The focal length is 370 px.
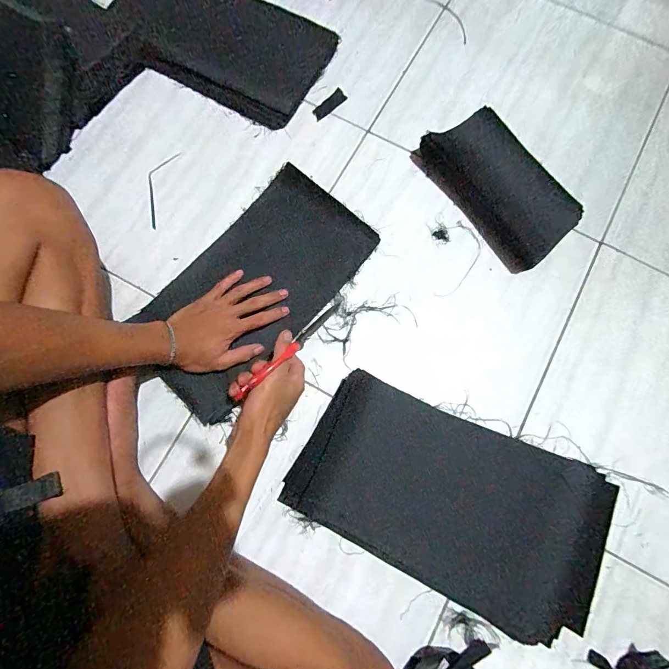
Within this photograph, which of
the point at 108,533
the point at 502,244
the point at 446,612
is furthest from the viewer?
the point at 502,244

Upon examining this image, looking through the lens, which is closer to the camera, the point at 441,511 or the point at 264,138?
the point at 441,511

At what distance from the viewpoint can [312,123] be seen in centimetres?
59.6

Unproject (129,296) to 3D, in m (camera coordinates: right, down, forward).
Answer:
(-0.293, -0.054, 0.529)

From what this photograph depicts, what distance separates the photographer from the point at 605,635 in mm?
437

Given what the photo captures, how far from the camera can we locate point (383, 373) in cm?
50.8

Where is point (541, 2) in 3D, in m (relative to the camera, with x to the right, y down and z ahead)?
(0.355, -0.568, 0.634)

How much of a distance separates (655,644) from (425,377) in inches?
15.62

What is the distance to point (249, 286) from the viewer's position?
505 millimetres

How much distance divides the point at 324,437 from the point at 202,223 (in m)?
0.356

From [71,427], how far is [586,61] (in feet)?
2.978

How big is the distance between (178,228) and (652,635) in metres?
0.800

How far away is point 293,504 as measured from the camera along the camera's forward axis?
477 millimetres

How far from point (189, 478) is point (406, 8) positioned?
0.813m

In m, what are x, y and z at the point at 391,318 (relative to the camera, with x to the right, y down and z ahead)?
(0.082, -0.023, 0.532)

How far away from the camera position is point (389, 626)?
0.442 metres

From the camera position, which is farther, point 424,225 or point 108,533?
point 424,225

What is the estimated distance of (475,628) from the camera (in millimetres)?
442

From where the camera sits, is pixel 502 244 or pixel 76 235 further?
pixel 502 244

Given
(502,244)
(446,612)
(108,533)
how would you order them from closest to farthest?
(108,533) < (446,612) < (502,244)

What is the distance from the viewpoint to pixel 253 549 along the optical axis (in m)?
0.468

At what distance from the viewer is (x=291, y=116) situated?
23.27 inches

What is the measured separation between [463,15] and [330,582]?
89.0 cm
